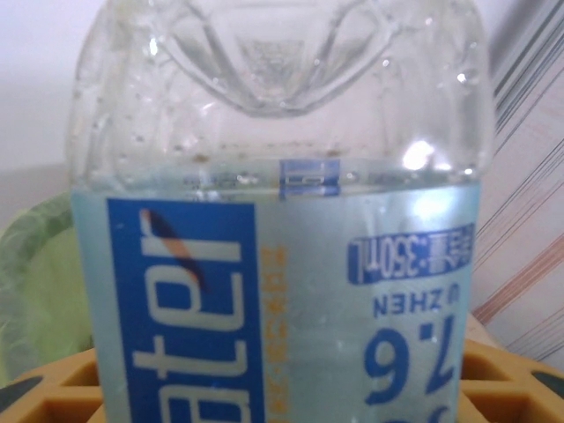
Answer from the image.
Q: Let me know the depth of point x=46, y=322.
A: About 21.5 cm from the camera.
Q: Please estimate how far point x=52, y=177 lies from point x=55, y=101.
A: Estimated: 9.6 cm.
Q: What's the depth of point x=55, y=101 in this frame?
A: Approximately 33.9 cm.
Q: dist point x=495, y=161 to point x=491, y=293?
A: It comes to 27.8 cm.
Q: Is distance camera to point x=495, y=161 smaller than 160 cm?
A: Yep.
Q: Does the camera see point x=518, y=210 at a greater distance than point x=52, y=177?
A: Yep.
